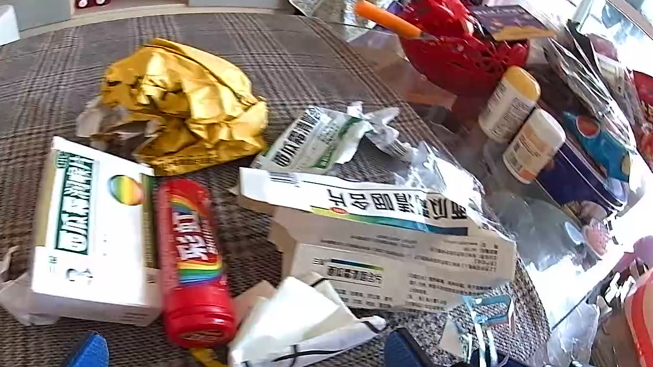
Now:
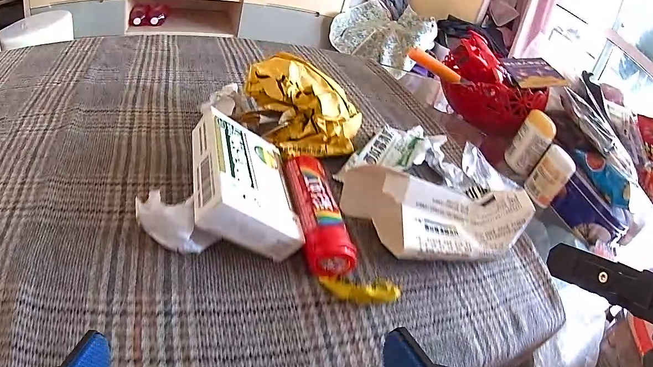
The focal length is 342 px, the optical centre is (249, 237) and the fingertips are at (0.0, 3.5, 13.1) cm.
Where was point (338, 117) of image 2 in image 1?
[221, 117]
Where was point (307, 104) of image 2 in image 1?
[177, 107]
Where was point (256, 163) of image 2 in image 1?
[103, 208]
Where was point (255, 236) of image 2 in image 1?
[95, 313]
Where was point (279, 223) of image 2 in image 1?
[120, 294]
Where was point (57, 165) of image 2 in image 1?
out of view
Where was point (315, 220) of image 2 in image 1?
[177, 276]
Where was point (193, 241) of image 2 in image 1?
[38, 318]
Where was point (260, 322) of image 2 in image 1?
out of view
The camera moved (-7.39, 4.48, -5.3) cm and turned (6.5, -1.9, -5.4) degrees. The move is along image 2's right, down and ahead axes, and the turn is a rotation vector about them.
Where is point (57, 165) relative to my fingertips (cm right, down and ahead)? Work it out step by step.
Same point in image 1: out of view, so can't triangulate
Depth by eye ≈ 24.1 cm
Right of the camera ≈ -15.5 cm
Down from the camera ≈ -5.8 cm
From the fingertips = (right, down, depth) − fingertips = (-15.5, -5.8, 24.1) − (0.0, 3.5, 13.1) = (-15.5, -9.3, 11.0) cm
Is that point where the fingertips would close? no
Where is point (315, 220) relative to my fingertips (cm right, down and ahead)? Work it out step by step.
Same point in image 1: (177, 276)
Lens distortion: small
Without the rotation = (177, 276) rotated by (-6.5, 1.9, 5.4) degrees = (182, 309)
Disparity in x = 182 − 315 = -133 px
Pixels from centre = 182 − 249 = -67 px
Depth = (focal length × move right − pixels from centre × move ahead) / disparity = (342 × (-7.39) − (-67) × (-5.3)) / (-133) = (-2527.38 − 355.1) / (-133) = -2882.48 / (-133) = 21.7 cm
Right of the camera = (x − centre x) × depth / focal length = (315 − 249) × 21.7 / 342 = 4.2 cm
Down from the camera = (y − centre y) × depth / focal length = (220 − 237) × 21.7 / 342 = -1.1 cm
From the fingertips = (right, down, depth) − fingertips = (4.2, -1.1, 21.7) − (0.0, 3.5, 13.1) = (4.2, -4.6, 8.6) cm
Is that point where the fingertips would close? no
